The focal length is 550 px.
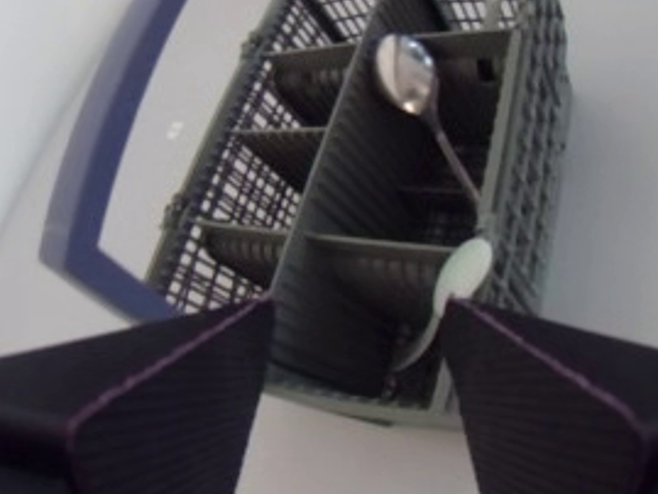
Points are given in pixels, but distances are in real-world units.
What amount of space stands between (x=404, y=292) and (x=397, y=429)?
100 millimetres

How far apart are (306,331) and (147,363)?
171mm

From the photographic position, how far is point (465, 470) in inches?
10.02

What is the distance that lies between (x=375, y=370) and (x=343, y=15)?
204 mm

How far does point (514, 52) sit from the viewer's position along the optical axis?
0.195 metres

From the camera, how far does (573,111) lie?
0.300 metres

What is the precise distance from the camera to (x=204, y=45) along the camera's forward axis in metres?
0.542

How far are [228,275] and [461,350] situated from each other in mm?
186

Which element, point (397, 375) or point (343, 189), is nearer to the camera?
point (343, 189)

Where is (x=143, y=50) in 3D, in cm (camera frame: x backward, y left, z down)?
(-14.9, 5.6, -5.6)

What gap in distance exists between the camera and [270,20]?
11.43 inches

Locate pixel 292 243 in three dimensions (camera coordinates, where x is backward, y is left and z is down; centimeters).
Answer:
(-22.0, 1.5, -0.1)

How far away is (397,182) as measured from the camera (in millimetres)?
272

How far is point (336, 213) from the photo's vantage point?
0.242 meters

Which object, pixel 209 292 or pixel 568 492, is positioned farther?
pixel 209 292

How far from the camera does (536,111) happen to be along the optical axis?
21.7 centimetres

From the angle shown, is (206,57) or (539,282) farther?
(206,57)

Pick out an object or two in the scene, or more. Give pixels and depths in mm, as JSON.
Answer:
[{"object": "basket", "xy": [331, 299], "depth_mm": 242}]
